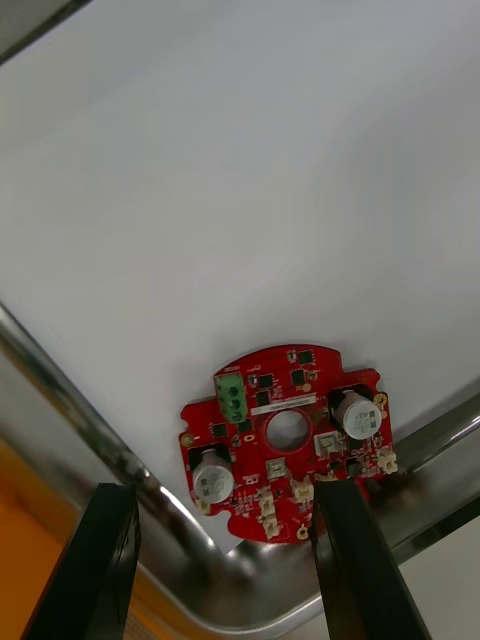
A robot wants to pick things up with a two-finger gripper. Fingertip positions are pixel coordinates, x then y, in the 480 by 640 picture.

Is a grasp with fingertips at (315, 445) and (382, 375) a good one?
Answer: Yes

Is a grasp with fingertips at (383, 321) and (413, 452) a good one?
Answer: No

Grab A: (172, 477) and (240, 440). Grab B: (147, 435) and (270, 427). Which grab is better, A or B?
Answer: A

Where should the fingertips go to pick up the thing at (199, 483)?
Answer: [[165, 473], [257, 462]]

